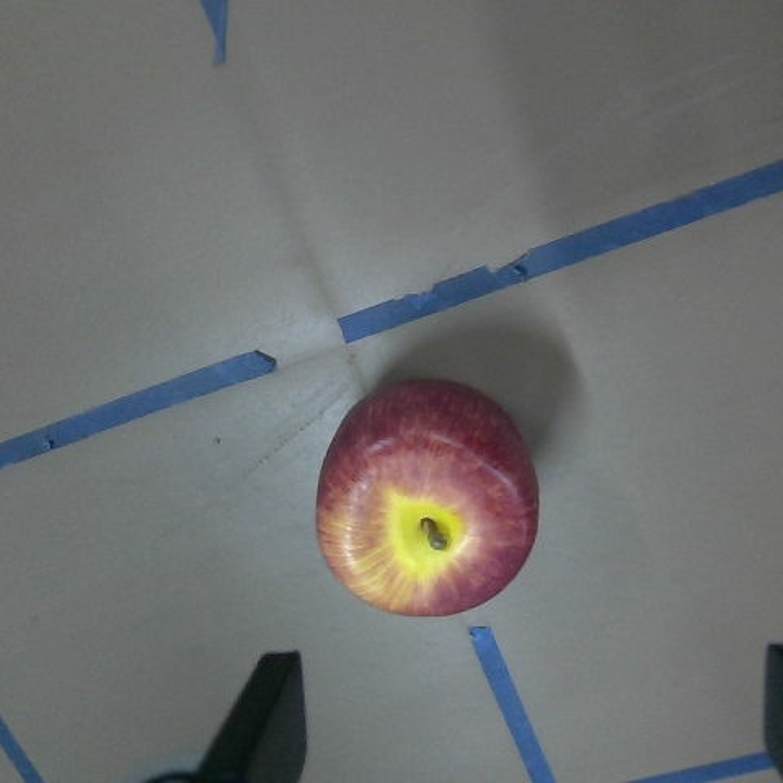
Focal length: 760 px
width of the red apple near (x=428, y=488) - 6.8 centimeters
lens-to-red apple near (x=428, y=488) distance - 23.1 centimeters
